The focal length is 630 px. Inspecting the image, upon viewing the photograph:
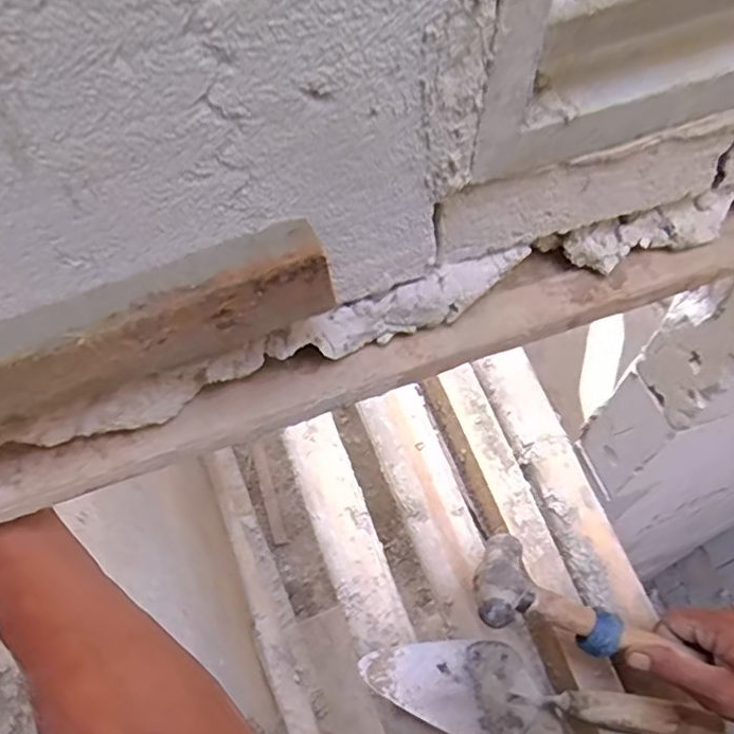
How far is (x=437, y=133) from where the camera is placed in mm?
259

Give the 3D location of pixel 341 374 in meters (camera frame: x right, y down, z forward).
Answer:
(-0.014, 0.007, 0.341)

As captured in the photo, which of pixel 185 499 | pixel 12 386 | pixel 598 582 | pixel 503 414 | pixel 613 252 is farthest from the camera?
pixel 185 499

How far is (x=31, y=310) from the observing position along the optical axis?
0.249 metres

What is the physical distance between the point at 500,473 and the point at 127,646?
0.402 meters

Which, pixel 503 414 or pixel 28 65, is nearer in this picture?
pixel 28 65

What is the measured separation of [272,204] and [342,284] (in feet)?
0.196

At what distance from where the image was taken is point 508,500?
58.5cm

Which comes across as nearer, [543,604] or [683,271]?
[683,271]

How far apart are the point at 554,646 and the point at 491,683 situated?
6.9cm

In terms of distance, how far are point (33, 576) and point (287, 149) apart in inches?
9.51

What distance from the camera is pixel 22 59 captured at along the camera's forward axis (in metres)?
0.188

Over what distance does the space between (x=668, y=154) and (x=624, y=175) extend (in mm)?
21

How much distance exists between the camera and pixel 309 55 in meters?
0.218

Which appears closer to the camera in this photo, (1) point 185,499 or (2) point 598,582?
(2) point 598,582

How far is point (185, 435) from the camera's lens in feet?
1.059

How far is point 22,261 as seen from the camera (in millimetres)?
233

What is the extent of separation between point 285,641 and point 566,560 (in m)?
0.769

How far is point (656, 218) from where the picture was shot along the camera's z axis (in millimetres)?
365

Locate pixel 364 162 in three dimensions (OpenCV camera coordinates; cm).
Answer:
(-0.2, -7.4, 25.8)

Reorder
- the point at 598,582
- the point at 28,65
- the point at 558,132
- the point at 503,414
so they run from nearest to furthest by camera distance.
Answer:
the point at 28,65
the point at 558,132
the point at 598,582
the point at 503,414

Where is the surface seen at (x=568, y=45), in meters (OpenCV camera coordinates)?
(0.073, -0.113, 0.262)

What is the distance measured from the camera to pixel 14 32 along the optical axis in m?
0.182
